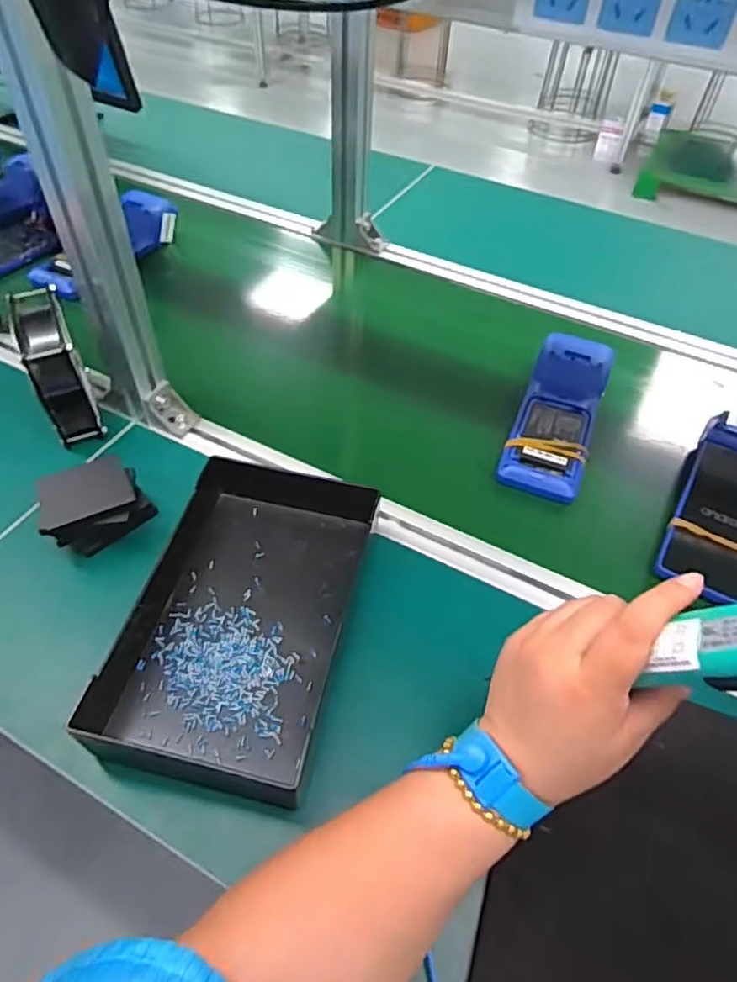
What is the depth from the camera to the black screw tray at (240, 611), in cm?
50.4
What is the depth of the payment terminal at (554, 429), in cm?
67.1
